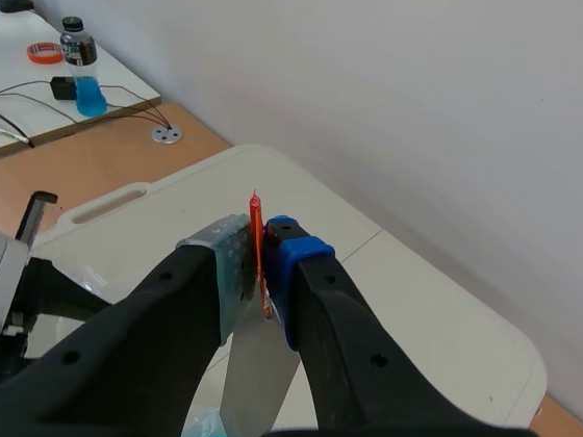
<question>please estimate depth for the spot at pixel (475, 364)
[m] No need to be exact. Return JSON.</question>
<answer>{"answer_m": 0.47}</answer>
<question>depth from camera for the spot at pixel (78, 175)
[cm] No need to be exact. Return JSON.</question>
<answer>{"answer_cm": 88}</answer>
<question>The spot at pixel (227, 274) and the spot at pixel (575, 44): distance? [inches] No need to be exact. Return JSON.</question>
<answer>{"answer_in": 21}</answer>
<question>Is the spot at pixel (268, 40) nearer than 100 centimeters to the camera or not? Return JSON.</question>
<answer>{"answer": true}</answer>
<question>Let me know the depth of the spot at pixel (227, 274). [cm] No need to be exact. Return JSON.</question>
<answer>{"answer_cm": 11}</answer>
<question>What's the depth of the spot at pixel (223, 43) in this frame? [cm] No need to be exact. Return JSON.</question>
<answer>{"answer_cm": 86}</answer>
